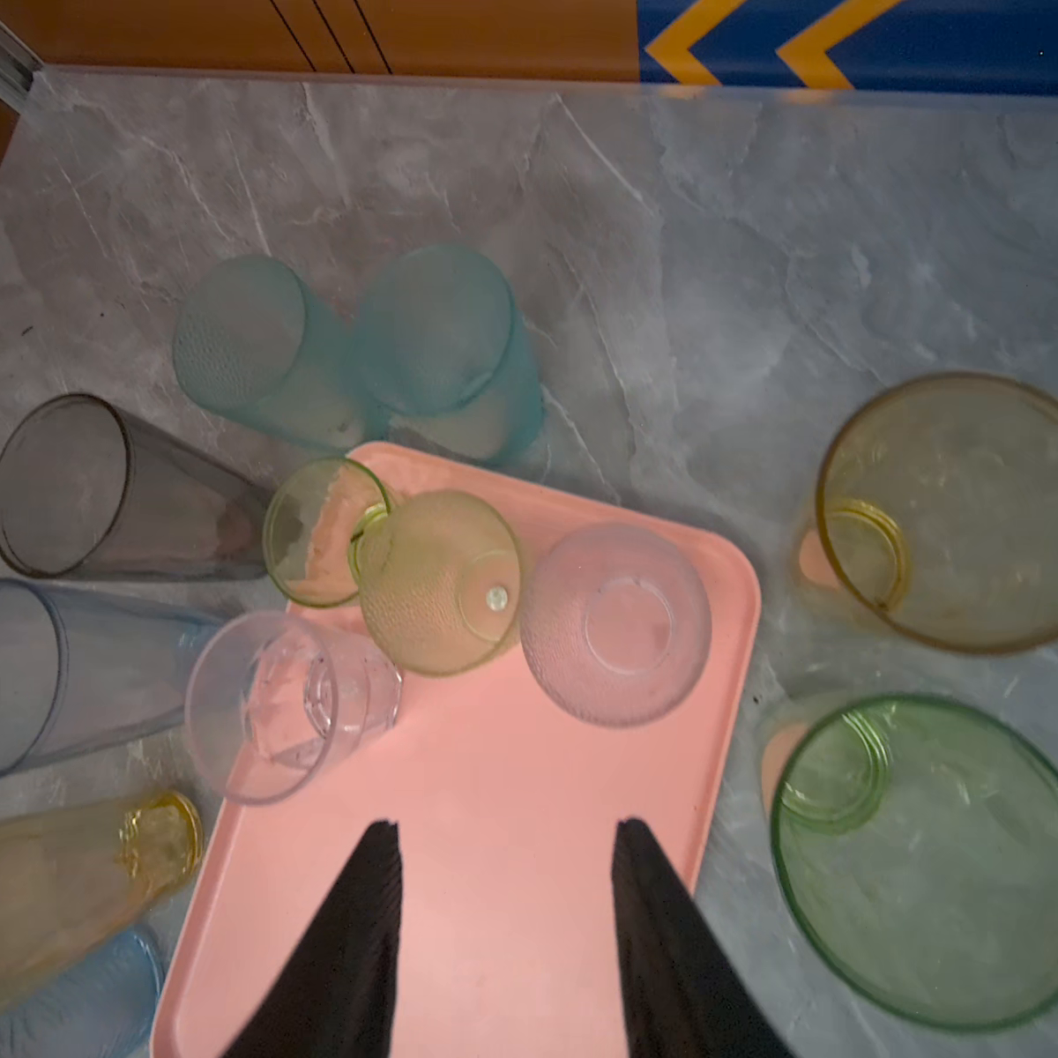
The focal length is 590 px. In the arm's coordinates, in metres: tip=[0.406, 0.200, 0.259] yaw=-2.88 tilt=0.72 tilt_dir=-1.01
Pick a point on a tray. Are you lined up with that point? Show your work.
Tray: pixel (510, 787)
Where the gripper would land, going straight down: (630, 715)
Error right in the image: about -0.068 m
Error up in the image: about -0.039 m
Image right, in the arm's axes = (cos(yaw), sin(yaw)) = (cos(-2.88), sin(-2.88)) = (-0.966, -0.259)
Image up, in the arm's axes = (-sin(yaw), cos(yaw)) = (0.259, -0.966)
Move = error right * image right + error up * image up = -0.068 * (-0.966, -0.259) + (-0.039) * (0.259, -0.966) = (0.056, 0.055) m
Target = tip + move = (0.406, 0.200) + (0.056, 0.055) = (0.462, 0.255) m
Length of the move = sqrt(0.056^2 + 0.055^2) = 0.078 m
Lined up (within 0.02 m)? 0.078 >= 0.02, so no
